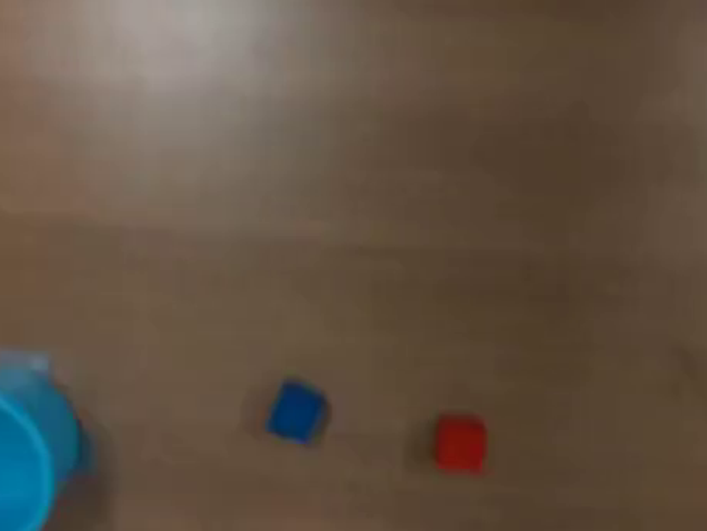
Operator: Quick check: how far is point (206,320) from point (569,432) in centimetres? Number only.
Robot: 21.8
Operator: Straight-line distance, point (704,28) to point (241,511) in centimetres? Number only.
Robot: 37.3
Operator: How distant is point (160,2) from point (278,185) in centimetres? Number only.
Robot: 11.7
